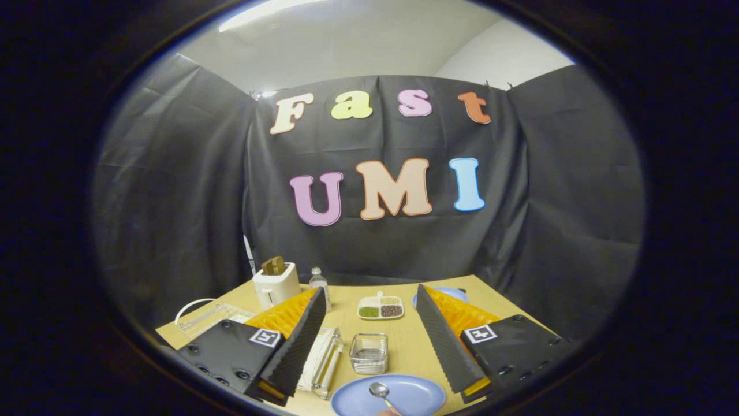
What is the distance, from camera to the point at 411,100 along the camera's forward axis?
92.6 cm

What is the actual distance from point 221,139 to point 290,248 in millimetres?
918

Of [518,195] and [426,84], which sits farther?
[426,84]

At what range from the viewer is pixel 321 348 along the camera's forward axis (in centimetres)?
34.5

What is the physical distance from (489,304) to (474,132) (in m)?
1.00

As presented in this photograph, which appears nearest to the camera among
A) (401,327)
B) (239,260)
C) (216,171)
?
(401,327)

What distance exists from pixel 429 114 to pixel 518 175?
25.74 inches

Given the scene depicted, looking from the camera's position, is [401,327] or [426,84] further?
[426,84]

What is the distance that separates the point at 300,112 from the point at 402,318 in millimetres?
1377

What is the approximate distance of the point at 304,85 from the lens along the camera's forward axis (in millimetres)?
1020

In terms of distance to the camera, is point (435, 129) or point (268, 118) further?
point (268, 118)

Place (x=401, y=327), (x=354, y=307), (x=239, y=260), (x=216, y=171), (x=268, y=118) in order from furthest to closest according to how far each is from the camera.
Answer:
(x=268, y=118), (x=239, y=260), (x=216, y=171), (x=354, y=307), (x=401, y=327)

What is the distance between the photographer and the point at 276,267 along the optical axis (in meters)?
0.59

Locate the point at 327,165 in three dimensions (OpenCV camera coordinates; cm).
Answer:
(-24.1, -30.9, 97.1)

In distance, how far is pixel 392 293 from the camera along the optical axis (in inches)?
27.48

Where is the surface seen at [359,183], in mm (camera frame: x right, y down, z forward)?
(-65, -186, 947)

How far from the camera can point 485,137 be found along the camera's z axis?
86.7 cm

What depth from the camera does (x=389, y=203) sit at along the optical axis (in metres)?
0.93

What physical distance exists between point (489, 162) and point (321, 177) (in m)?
0.93

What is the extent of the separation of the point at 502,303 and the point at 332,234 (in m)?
0.85

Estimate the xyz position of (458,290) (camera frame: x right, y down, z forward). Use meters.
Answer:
(0.324, 0.324, 0.604)

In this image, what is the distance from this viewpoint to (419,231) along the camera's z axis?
2.956 ft

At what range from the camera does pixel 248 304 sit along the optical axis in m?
0.56
